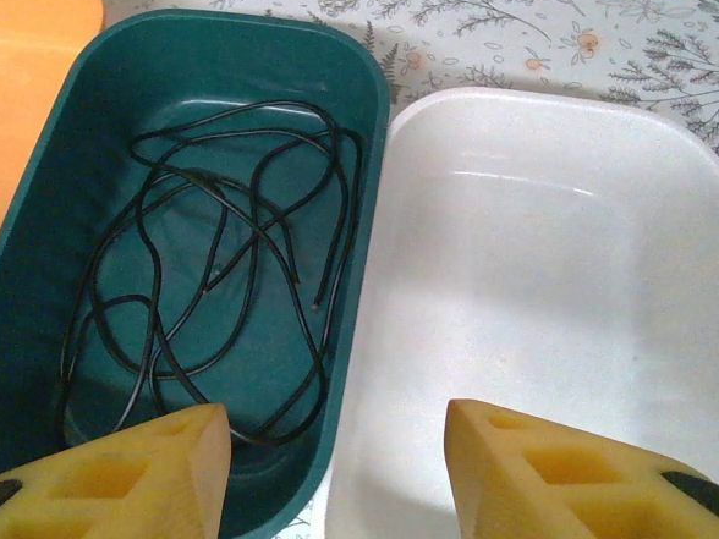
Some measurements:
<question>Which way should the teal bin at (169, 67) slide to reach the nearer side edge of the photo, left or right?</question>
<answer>left</answer>
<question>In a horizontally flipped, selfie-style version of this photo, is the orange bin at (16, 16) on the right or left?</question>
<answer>right</answer>
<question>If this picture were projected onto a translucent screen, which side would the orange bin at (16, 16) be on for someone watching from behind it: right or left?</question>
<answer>right</answer>
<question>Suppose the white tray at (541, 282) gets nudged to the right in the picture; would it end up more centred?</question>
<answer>no</answer>
